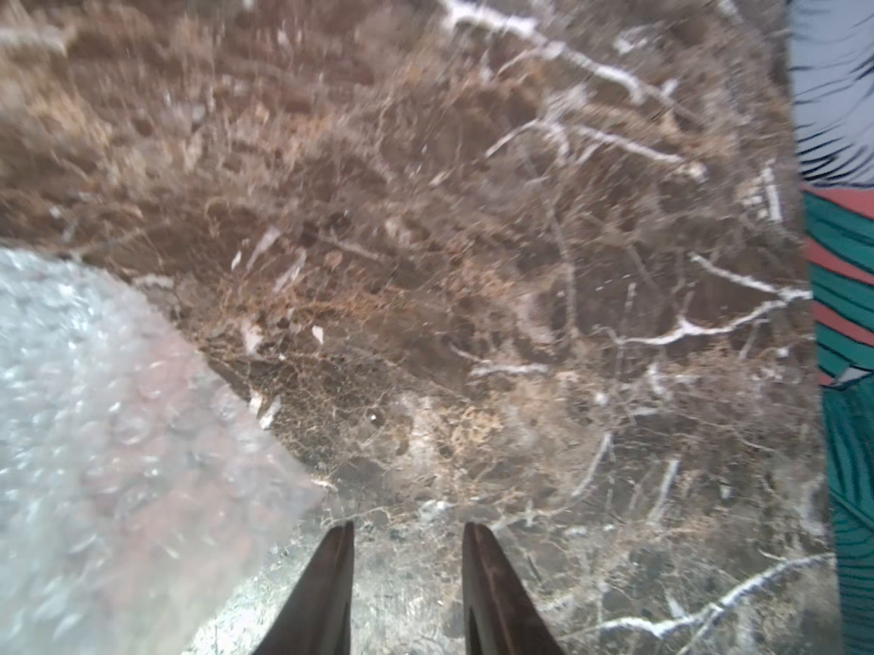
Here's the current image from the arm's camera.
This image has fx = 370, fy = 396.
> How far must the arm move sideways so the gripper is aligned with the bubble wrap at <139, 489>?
Estimate: 11.4 cm left.
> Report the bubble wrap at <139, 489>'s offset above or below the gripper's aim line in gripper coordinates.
The gripper should go 3.7 cm down.
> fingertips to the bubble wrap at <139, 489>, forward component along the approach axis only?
Estimated 4.9 cm.
